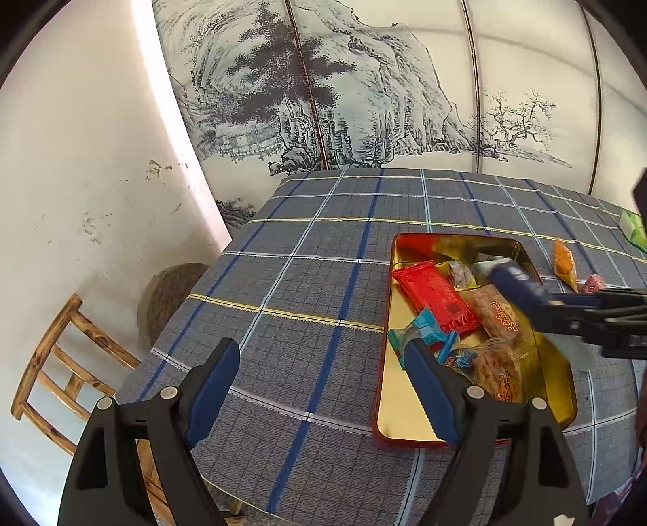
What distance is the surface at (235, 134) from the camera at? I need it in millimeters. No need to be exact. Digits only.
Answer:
722
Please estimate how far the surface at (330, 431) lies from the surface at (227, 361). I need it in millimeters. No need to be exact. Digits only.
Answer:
143
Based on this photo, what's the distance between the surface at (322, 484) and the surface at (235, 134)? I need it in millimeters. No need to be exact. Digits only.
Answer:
918
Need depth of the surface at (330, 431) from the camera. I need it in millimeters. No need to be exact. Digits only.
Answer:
186
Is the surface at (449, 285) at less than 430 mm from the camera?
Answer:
Yes.
